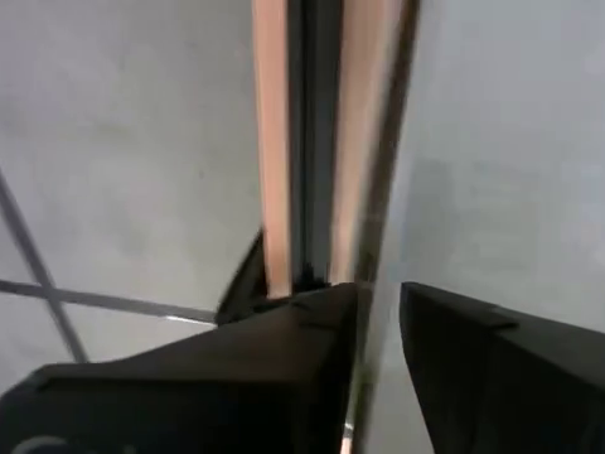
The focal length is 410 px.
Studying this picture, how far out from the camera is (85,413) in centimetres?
3.9

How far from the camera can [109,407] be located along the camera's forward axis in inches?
1.52

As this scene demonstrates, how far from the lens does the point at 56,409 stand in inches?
1.55

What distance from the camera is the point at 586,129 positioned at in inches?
6.09

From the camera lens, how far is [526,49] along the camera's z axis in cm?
14.6

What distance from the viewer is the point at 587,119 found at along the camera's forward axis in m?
0.15

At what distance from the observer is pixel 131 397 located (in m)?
0.04

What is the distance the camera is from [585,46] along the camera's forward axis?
140 mm
